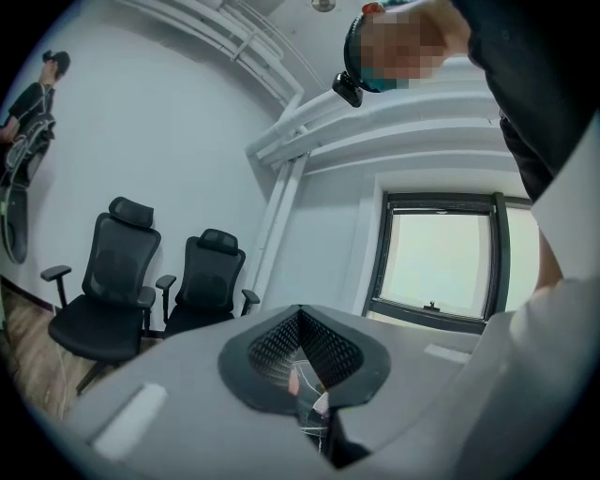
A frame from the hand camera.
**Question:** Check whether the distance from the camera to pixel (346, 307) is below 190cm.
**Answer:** yes

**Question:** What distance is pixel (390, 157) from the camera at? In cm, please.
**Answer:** 86.4cm

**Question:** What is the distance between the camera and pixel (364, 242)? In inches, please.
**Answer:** 32.4in

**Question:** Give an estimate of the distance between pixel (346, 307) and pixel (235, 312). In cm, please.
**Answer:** 105.0cm

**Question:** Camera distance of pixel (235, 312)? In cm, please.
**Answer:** 120.6cm

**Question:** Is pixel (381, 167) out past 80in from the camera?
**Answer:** no

